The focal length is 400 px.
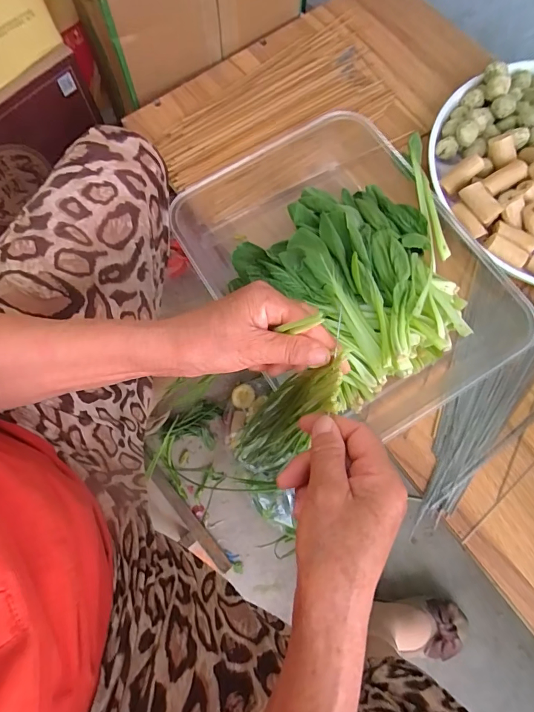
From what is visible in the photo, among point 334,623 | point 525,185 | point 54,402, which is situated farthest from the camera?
point 525,185

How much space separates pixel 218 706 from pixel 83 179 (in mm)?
448

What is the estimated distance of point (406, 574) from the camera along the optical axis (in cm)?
66.9

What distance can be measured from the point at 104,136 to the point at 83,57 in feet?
1.57

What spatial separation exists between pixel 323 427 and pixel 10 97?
70.0 cm

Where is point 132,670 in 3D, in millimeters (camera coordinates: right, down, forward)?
(-98, 228, 278)

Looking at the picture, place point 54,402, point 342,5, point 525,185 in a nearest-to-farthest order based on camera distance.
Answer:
point 54,402
point 525,185
point 342,5

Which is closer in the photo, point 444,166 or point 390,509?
point 390,509

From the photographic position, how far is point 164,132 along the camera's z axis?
56.6 cm

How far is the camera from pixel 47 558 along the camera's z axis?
0.24 m

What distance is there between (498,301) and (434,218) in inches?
4.99

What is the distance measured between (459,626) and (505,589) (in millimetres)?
278

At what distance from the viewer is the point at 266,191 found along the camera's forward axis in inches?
21.41

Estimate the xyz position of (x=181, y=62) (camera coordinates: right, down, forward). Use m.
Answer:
(-0.127, -0.429, 0.604)

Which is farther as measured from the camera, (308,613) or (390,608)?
(390,608)

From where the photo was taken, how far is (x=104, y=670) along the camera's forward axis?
0.905ft

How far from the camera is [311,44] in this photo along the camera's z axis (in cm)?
61.8

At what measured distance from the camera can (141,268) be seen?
43.9 cm

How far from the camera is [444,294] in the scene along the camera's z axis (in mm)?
444

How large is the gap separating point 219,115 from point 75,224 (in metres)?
0.31

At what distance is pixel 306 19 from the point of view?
63.7 centimetres

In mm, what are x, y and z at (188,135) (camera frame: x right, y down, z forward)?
(-109, -302, 562)

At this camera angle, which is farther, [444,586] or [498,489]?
[444,586]
